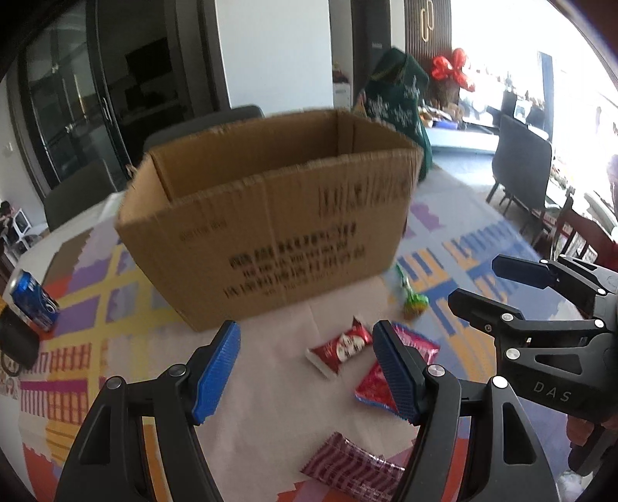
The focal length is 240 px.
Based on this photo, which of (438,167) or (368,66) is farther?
(368,66)

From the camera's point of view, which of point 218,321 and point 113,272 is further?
point 113,272

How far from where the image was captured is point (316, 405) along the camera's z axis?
173 mm

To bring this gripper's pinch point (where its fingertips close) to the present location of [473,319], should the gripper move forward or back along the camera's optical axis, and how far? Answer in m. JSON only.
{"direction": "back", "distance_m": 0.028}

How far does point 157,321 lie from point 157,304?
26mm

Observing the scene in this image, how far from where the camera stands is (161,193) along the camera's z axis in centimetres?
21.7

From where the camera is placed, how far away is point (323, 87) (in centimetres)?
108.8

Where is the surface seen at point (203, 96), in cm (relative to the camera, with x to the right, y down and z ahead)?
(-60.4, -98.2, 105.3)

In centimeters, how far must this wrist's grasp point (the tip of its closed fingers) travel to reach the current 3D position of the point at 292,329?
9.7

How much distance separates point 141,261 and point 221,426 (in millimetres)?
149

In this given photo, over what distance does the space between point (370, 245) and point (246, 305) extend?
0.126 m

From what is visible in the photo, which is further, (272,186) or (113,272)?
(113,272)

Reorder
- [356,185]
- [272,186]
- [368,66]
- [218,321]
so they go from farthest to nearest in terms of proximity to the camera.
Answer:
[368,66]
[218,321]
[356,185]
[272,186]

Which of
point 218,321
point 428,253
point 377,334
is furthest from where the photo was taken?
point 428,253

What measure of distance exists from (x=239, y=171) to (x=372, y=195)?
0.166 metres

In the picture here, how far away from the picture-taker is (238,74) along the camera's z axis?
0.906 m

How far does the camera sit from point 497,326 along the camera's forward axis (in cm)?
8.5

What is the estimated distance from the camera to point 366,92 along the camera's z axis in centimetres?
29.5

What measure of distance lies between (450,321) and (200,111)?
5.168ft

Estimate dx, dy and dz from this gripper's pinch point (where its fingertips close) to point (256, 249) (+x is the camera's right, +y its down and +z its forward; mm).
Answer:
(-35, -44, 35)

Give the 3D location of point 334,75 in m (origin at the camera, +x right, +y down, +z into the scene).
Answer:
(0.417, -2.729, 2.653)

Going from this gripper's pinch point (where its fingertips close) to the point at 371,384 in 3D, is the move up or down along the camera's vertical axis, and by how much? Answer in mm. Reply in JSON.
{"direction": "down", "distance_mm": 64}

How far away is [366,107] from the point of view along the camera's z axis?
0.307 m

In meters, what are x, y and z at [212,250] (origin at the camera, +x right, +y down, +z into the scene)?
(-0.063, -0.008, 0.151)

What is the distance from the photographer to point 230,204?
0.131m

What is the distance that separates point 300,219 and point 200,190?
0.539 ft

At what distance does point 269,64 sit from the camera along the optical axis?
0.909 meters
